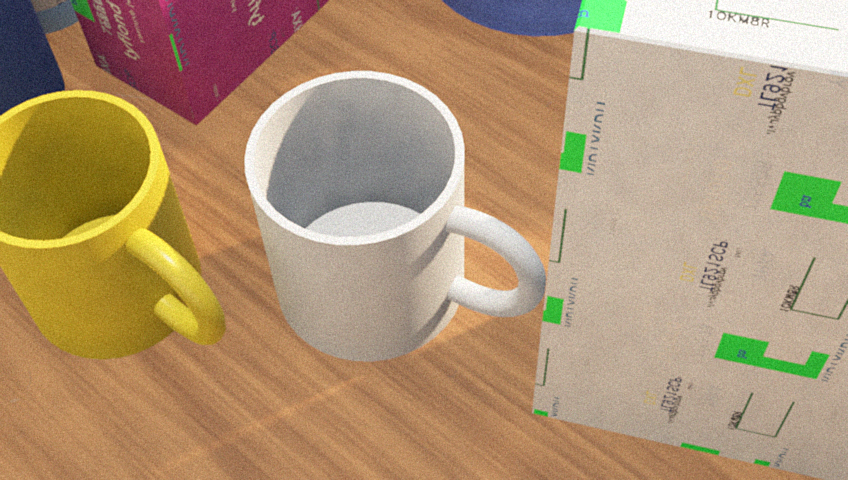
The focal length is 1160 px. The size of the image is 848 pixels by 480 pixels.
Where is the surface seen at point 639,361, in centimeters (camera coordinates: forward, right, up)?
(38.4, 7.2, -4.0)

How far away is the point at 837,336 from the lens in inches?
13.47

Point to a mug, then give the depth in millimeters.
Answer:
(105,267), 408 millimeters

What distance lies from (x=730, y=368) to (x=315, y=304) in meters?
0.149

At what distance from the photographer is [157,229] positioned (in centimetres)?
41.8

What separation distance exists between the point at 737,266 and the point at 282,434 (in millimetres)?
191

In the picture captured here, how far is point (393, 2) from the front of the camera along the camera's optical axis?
0.562m

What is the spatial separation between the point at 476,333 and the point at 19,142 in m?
0.189

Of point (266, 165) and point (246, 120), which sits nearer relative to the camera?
point (266, 165)

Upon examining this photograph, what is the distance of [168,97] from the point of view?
1.698 feet

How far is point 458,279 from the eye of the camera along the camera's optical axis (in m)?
0.443

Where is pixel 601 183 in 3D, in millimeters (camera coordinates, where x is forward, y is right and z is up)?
(312, 48, 15)

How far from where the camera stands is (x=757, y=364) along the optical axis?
367 mm

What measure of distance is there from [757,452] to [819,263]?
4.83 inches

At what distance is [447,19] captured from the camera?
554mm

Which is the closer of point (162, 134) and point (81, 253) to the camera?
point (81, 253)

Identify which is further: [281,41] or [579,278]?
[281,41]

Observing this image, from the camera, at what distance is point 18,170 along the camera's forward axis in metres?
0.442
